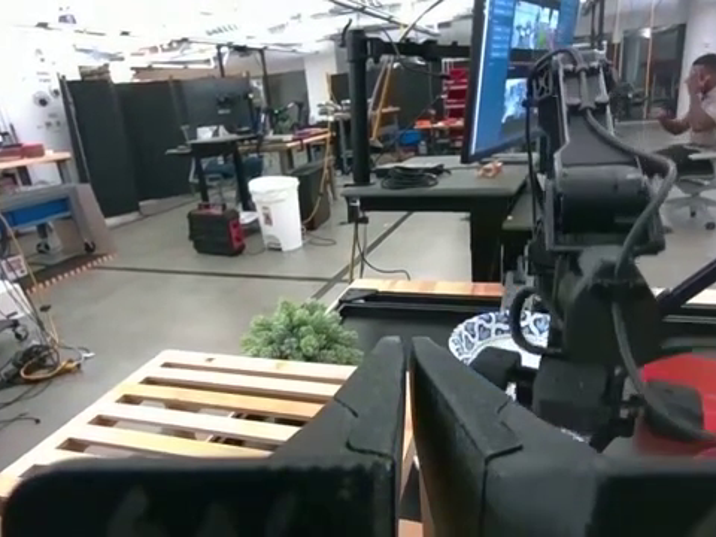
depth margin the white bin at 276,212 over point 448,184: 10.2 ft
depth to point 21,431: 7.2 ft
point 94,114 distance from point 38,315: 8.5 ft
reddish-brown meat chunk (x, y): no reddish-brown meat chunk visible
